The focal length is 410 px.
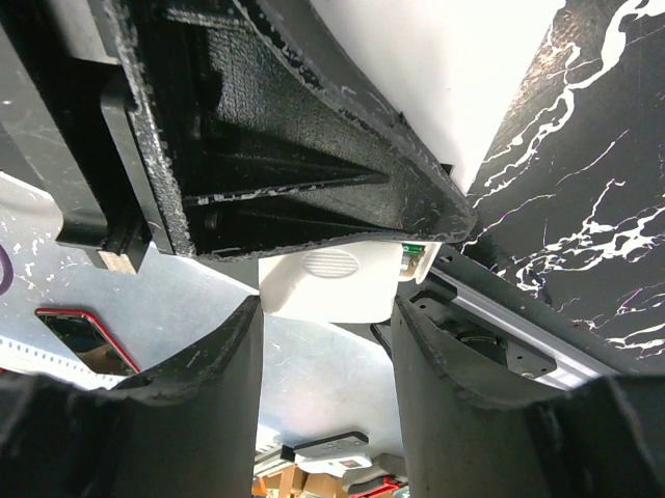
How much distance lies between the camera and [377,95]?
3.46 inches

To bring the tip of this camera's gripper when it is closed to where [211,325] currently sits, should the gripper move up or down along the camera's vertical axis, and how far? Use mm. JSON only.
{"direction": "down", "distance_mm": 66}

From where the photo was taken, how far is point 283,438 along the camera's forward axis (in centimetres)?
72.5

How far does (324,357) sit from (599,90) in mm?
386

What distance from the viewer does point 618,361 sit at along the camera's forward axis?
45.7cm

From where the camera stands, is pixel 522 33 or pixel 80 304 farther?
pixel 80 304

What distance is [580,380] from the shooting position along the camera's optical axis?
484 millimetres

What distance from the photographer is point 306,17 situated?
0.235ft

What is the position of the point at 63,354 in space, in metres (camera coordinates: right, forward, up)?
(-0.396, 0.585, -0.147)

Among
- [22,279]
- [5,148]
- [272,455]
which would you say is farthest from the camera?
[272,455]

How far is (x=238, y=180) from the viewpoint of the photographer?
95 millimetres

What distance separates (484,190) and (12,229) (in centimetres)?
44.3

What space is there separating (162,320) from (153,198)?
1.454ft

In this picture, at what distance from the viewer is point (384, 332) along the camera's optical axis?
0.415 m

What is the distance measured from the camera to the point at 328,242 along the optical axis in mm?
116

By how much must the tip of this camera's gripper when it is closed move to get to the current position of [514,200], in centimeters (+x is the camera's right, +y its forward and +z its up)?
(14.0, 16.4, 6.0)

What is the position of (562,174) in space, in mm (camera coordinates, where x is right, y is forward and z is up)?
(164, 292, 57)

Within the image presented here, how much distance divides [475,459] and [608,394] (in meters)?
0.033

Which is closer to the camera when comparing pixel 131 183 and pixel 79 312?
pixel 131 183

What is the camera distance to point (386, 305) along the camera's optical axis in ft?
0.482

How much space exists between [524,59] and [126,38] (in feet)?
0.245

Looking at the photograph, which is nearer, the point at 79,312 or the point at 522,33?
the point at 522,33

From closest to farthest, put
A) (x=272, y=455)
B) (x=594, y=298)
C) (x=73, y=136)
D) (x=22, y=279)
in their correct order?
(x=73, y=136) < (x=594, y=298) < (x=22, y=279) < (x=272, y=455)

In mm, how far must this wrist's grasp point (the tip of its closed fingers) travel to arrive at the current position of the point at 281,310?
19

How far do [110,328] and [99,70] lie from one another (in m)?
0.523

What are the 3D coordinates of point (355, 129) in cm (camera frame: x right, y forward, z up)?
(0.4, 9.1, 2.8)

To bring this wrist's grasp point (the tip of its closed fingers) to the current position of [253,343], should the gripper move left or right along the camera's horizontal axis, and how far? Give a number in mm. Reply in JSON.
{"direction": "left", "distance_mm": 22}
